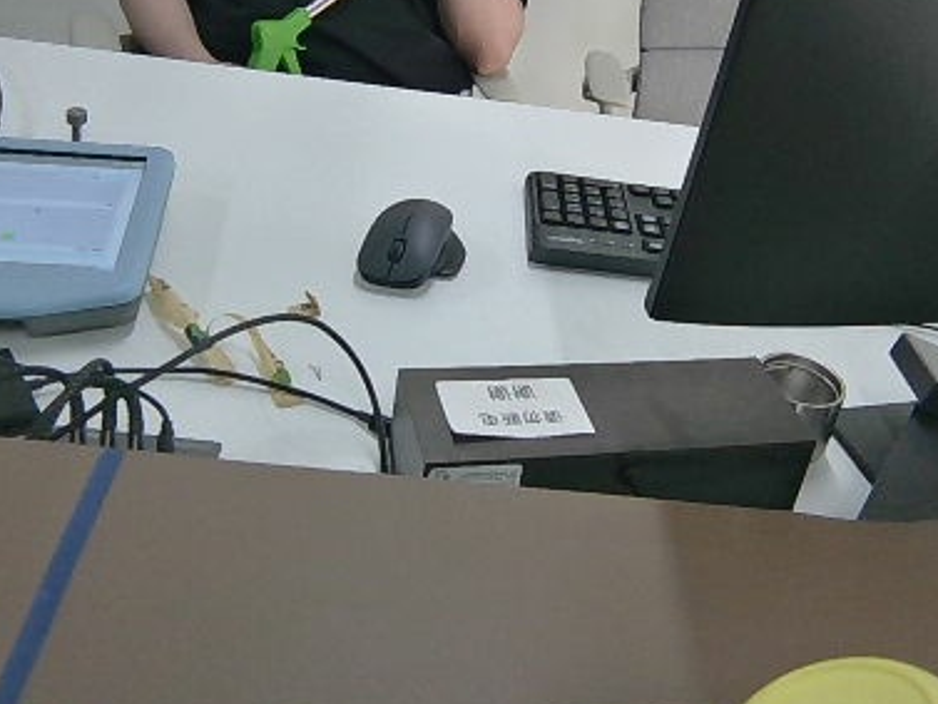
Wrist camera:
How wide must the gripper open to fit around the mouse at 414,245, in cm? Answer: 7.4 centimeters
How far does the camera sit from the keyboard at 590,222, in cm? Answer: 93.6 centimeters
